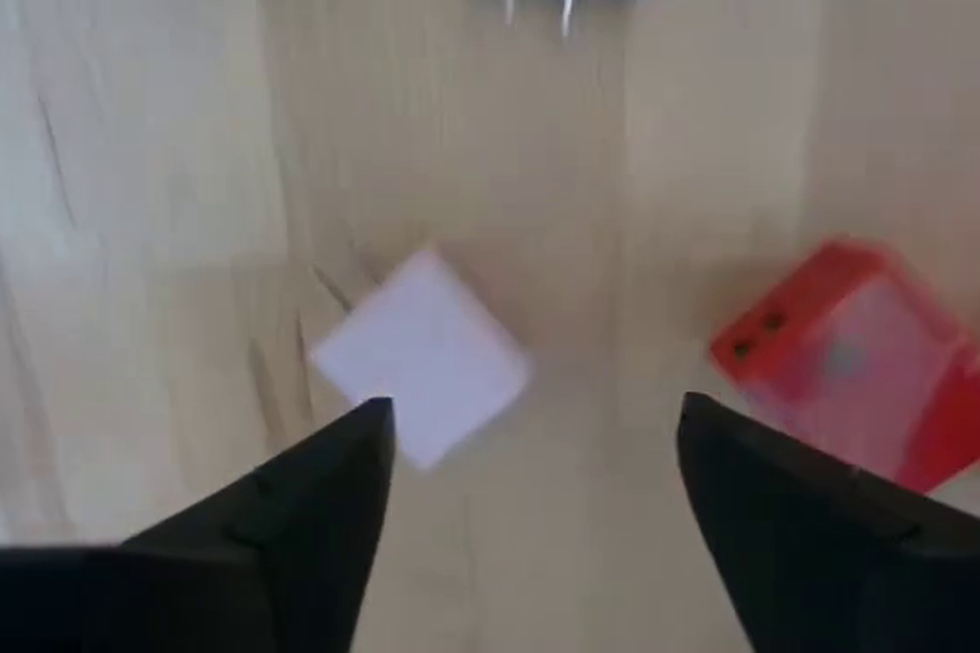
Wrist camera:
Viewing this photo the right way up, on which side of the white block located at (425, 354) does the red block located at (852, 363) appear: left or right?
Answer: right
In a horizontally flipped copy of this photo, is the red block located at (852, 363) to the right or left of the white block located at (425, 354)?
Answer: left
